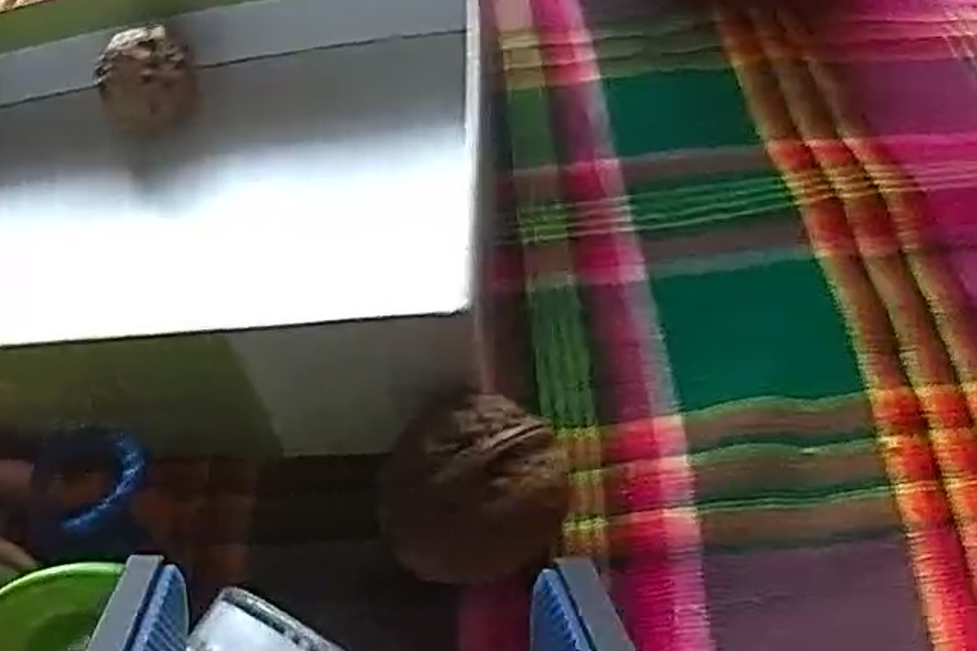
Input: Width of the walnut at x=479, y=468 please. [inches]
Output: 1.1 inches.
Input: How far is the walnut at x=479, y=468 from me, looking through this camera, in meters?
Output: 0.135 meters.
